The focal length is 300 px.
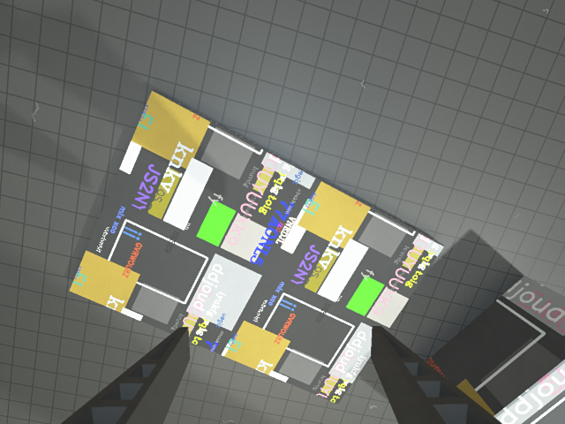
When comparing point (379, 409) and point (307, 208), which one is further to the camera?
point (379, 409)

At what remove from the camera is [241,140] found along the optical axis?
0.180 m

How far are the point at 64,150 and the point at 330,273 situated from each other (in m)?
0.186

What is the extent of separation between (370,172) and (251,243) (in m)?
0.090

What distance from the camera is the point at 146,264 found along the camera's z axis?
7.69 inches

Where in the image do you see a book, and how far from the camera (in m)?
[248, 253], 0.196 m

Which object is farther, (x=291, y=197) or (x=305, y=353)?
(x=305, y=353)

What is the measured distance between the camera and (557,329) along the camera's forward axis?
0.178 meters

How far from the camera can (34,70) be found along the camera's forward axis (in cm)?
17.6

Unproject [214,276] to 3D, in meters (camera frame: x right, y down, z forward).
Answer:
(-0.045, 0.042, 0.199)

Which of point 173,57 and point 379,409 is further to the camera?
point 379,409

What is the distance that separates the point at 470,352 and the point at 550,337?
4.8 centimetres

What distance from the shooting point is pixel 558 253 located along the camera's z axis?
0.704 feet

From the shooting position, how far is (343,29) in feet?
0.581

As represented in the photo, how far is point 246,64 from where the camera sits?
179mm

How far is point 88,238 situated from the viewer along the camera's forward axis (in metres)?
0.200

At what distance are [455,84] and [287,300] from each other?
17.4 cm

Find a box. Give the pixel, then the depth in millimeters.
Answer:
(512, 356), 187 millimeters

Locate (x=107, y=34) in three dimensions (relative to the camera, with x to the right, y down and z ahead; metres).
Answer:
(-0.101, -0.102, 0.173)
